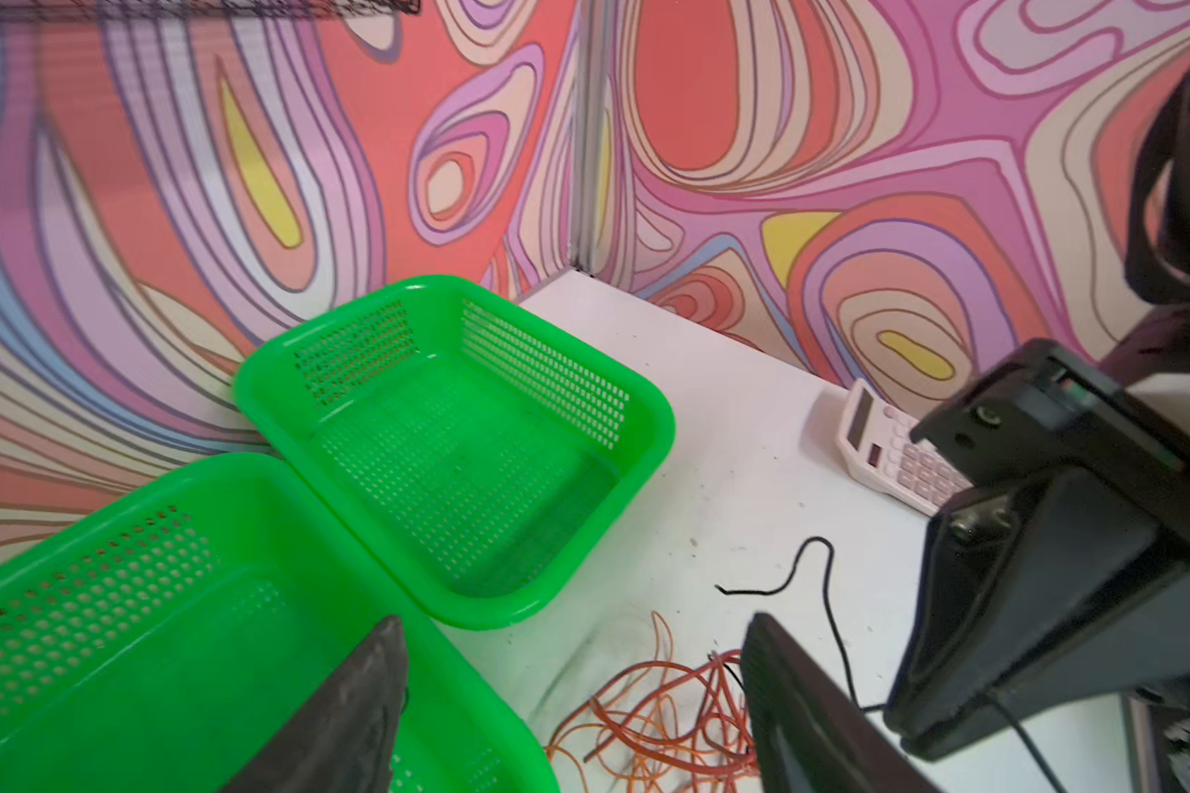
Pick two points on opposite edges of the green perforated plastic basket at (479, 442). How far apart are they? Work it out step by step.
Real size ≈ 26.7 cm
Opposite edges: (348, 525), (561, 329)
Apparent size = √((561 - 348)² + (525 - 329)²) = 289 px
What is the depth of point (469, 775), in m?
0.285
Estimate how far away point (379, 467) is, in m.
0.486
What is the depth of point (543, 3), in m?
0.589
